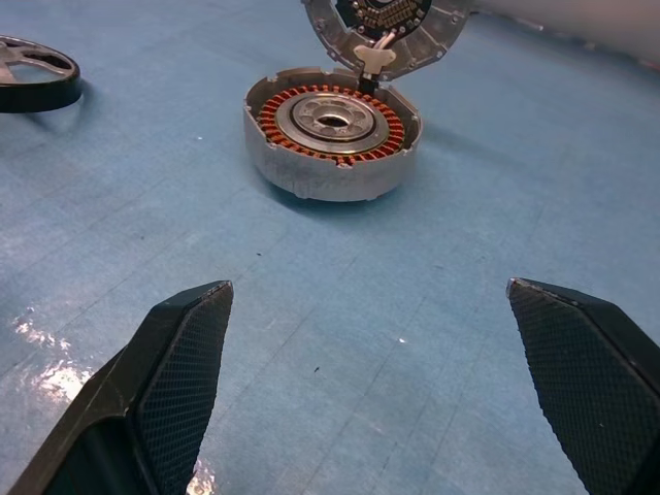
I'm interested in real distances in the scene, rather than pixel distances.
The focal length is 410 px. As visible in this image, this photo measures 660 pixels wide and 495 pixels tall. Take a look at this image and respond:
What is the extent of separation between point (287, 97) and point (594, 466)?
23.1 centimetres

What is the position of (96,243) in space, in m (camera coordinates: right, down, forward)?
(-0.117, -0.002, 0.208)

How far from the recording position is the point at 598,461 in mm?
70

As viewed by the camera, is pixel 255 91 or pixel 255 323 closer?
pixel 255 323

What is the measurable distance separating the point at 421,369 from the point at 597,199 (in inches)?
8.09

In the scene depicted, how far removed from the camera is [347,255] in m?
0.224

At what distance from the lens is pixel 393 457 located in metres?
0.162

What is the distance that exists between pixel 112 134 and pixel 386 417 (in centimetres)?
23.5

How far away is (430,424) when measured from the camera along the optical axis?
0.171 m

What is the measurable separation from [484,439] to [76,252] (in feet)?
0.685

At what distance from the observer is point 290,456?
159mm

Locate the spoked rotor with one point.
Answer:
(36, 73)

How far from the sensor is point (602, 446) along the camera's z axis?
0.227 feet

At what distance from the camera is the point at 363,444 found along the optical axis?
0.164 metres

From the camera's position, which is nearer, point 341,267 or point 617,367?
point 617,367

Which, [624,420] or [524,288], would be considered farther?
[524,288]

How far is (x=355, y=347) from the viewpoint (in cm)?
19.2

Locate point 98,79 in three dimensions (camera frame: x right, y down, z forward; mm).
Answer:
(-166, -123, 297)
